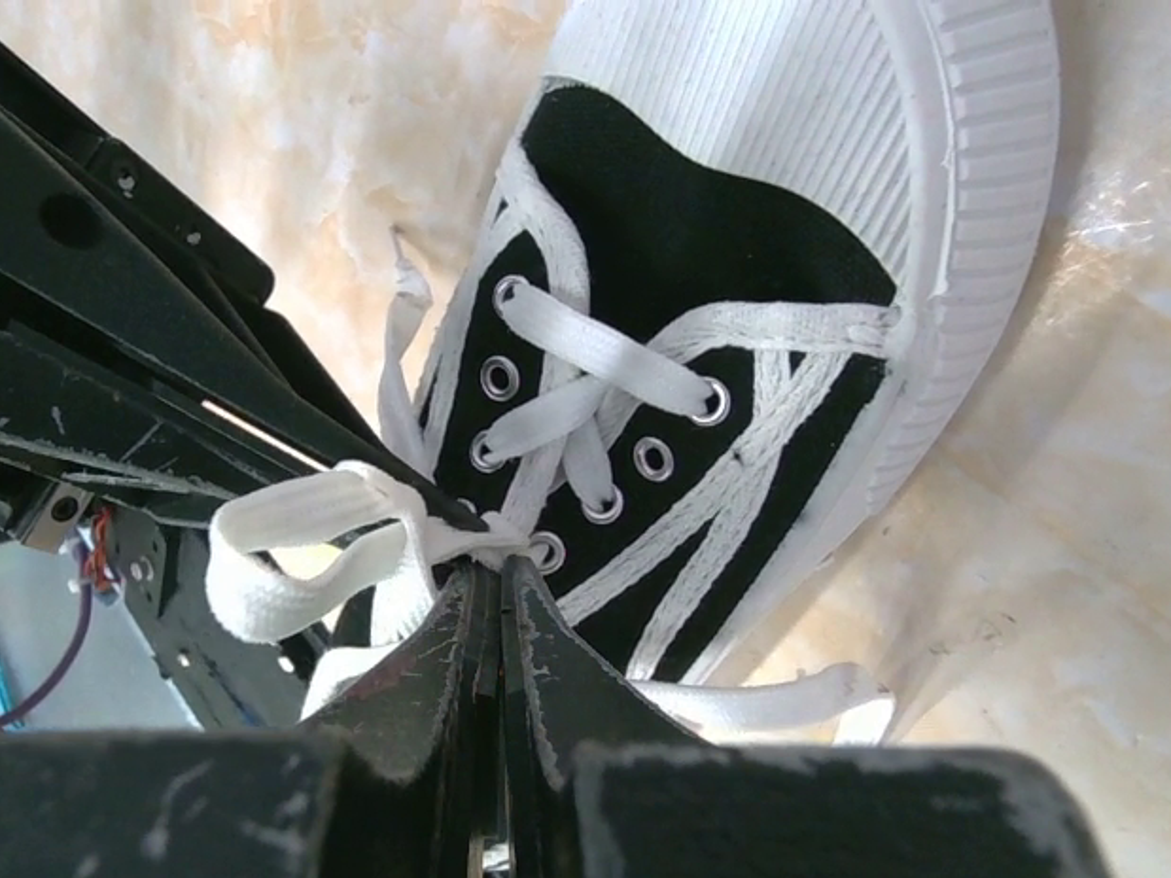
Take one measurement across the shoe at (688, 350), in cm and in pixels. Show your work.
Physical size ≈ 9.3 cm
Endpoints: (489, 212), (894, 492)
Apparent size = √((894 - 489)² + (492 - 212)²) = 492 px
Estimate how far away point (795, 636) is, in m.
0.192
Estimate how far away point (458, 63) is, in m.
0.220
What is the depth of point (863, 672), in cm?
17.7
